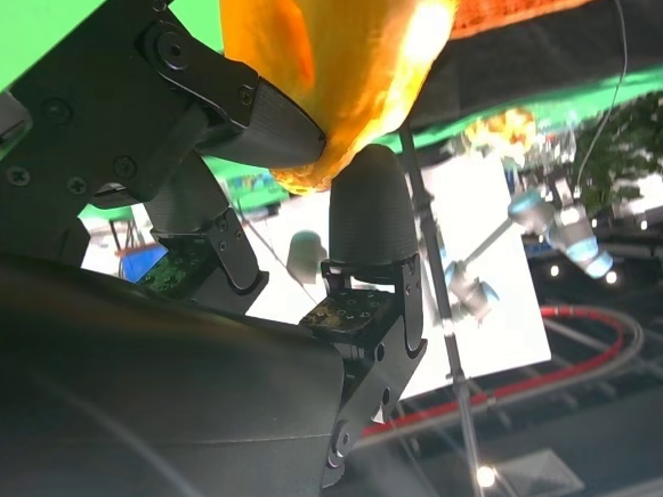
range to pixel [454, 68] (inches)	32.6
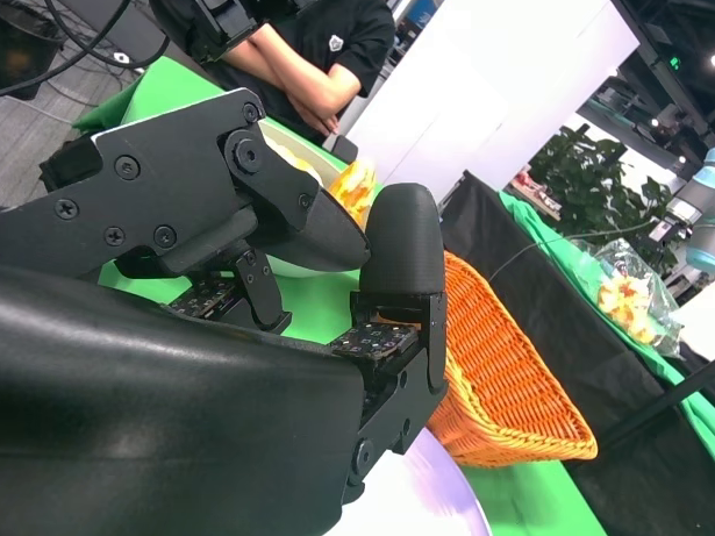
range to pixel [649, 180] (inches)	146.9
